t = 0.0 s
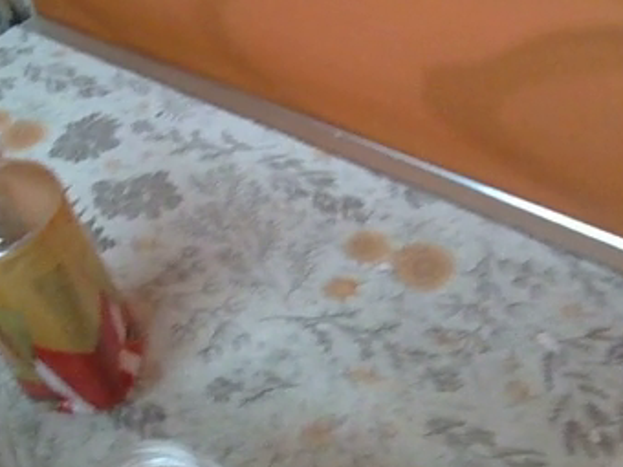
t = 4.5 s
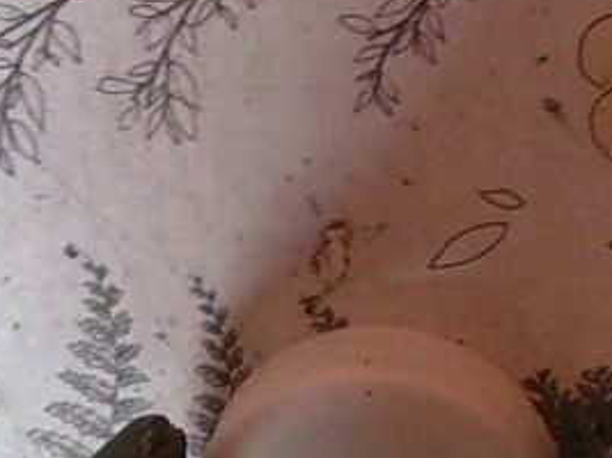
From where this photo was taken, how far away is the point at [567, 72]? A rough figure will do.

9 cm.

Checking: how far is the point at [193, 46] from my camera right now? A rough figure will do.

10 cm.

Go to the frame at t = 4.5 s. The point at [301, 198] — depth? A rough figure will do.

10 cm.

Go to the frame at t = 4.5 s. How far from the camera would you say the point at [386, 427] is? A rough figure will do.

9 cm.

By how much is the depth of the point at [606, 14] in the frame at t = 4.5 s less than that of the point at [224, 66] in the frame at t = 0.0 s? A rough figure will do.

56 cm.

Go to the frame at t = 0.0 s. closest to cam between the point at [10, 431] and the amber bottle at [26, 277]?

The amber bottle at [26, 277].

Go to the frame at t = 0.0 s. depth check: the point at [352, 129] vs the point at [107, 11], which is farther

The point at [107, 11].

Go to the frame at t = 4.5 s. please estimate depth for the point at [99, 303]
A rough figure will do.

10 cm.

